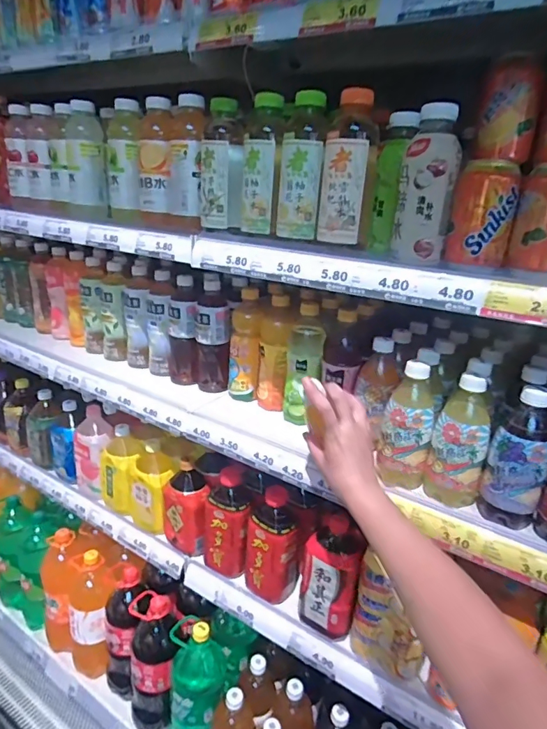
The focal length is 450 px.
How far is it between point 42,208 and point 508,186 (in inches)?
33.73

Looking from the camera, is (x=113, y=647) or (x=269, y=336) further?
(x=113, y=647)

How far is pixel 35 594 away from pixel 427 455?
3.401 feet

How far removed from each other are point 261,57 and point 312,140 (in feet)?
0.72

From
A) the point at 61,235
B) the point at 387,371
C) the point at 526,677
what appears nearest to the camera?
the point at 526,677

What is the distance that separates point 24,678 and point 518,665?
4.147ft

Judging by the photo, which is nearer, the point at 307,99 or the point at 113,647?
the point at 307,99

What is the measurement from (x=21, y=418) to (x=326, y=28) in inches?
41.88

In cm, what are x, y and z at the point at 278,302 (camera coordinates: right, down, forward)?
(0.9, -10.5, 75.8)

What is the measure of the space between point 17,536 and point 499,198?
4.178 ft

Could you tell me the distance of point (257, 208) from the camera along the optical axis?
0.62 meters

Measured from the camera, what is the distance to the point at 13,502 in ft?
3.80

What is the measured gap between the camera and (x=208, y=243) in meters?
0.66

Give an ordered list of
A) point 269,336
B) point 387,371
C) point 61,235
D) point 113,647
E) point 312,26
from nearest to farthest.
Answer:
point 312,26, point 387,371, point 269,336, point 61,235, point 113,647

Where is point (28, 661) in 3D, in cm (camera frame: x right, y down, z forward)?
(-61.6, 74.5, 113.5)

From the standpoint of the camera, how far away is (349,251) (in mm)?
583

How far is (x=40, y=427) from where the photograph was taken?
1.10 meters

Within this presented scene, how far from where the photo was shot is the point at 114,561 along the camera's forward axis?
1100 millimetres

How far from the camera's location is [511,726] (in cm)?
30.2

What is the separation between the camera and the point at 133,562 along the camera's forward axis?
1.08m

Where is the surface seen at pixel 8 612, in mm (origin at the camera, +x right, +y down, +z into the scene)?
(-700, 656, 1195)

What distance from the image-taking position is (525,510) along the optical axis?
0.53m

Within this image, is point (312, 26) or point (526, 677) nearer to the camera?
point (526, 677)
